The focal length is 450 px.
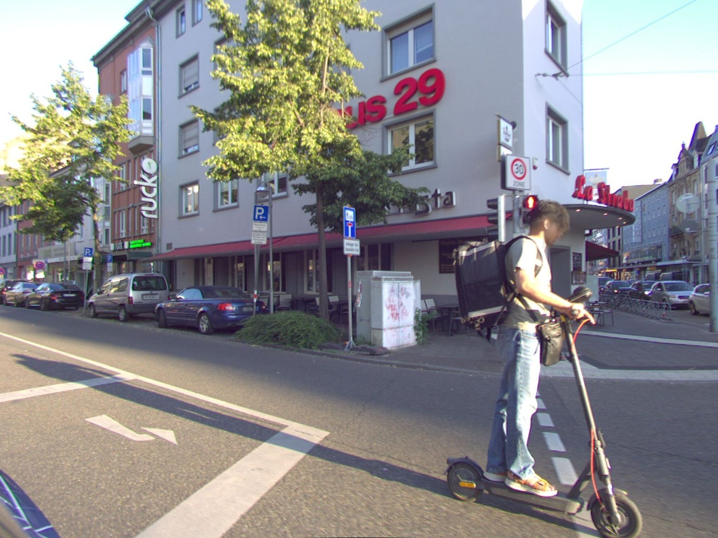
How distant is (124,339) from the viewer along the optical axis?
1214 cm

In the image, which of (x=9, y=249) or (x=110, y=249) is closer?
(x=110, y=249)

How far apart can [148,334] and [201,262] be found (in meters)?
9.20

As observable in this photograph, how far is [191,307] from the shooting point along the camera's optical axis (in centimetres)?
1296

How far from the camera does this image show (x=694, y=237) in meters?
61.0

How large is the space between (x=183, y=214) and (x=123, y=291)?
7373 mm

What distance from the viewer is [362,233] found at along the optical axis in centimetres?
1411

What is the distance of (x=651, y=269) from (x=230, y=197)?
76.6 metres

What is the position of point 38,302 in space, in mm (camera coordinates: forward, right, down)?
(22999, -16375, 1663)

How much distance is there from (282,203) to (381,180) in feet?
26.8

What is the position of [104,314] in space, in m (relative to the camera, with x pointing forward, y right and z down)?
(17.57, -9.93, 1.72)

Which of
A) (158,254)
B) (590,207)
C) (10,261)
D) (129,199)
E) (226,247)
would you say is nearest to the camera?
(590,207)

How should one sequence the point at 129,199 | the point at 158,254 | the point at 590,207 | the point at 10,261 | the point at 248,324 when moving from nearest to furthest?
the point at 590,207
the point at 248,324
the point at 158,254
the point at 129,199
the point at 10,261

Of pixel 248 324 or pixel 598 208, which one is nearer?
pixel 598 208

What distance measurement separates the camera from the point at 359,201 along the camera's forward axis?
33.9 feet

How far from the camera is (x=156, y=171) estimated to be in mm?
24491

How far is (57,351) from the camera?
31.5ft

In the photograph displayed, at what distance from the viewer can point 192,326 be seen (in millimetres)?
13024

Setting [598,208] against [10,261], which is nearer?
[598,208]

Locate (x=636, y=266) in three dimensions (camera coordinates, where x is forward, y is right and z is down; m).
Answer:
(74.77, 46.43, -0.47)

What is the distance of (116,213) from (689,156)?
72.1m

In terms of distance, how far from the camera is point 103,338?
11.9 meters

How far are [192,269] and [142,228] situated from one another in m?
6.49
